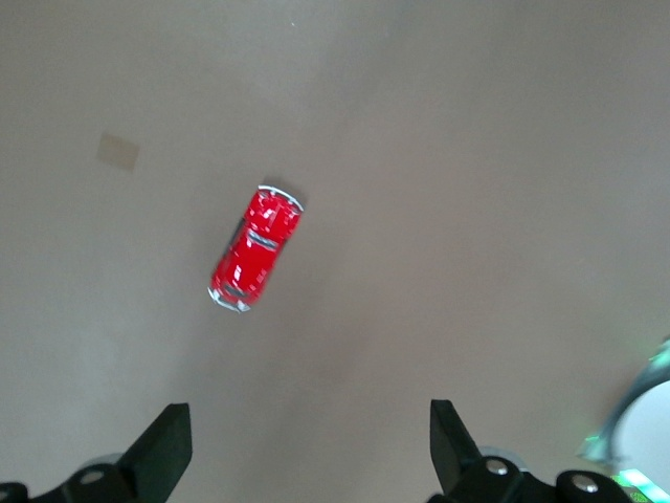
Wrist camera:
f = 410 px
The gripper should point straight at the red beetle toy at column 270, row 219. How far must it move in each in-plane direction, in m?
Shift 0.048 m left and 0.077 m up.
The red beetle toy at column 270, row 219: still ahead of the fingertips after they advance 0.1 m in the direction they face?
Yes.
